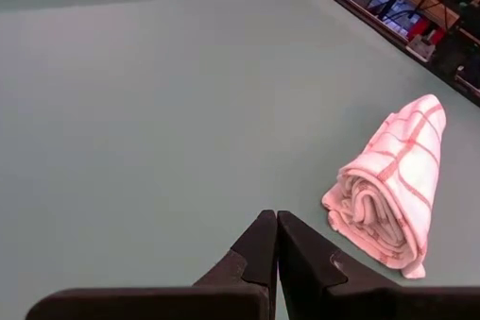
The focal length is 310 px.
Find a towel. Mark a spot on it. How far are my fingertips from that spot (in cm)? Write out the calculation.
Where the fingertips would meet: pixel (275, 226), depth ≈ 11.0 cm
Towel: pixel (378, 202), depth ≈ 22.9 cm
Forward = object depth - fingertip depth = 22.9 - 11.0 = 11.9 cm
Right of the fingertips ≈ 8.8 cm
Down from the fingertips ≈ 0.3 cm
Straight-line distance = sqrt(forward^2 + right^2 + down^2) = sqrt(11.9^2 + 8.8^2 + 0.3^2) = 14.8 cm
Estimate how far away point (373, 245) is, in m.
0.242
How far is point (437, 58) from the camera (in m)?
0.575
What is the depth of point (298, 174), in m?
0.276
